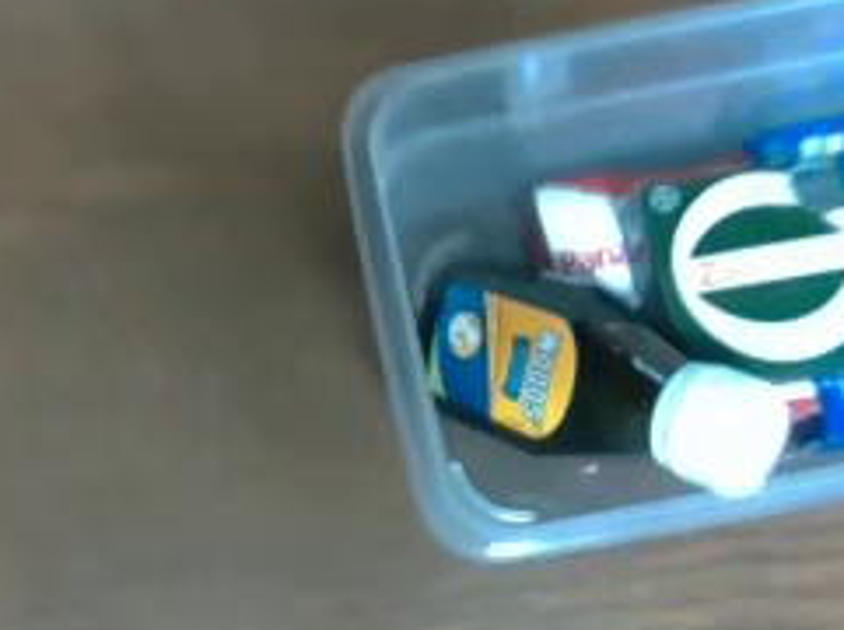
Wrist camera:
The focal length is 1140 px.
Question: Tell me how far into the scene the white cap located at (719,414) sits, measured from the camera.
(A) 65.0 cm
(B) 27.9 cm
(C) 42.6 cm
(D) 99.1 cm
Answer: (B) 27.9 cm

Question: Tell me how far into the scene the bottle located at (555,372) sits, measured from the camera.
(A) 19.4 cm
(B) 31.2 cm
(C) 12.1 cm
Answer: (B) 31.2 cm

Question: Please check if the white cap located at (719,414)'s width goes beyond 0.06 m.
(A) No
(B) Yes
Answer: (A) No

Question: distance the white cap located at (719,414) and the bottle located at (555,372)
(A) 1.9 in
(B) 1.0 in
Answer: (A) 1.9 in

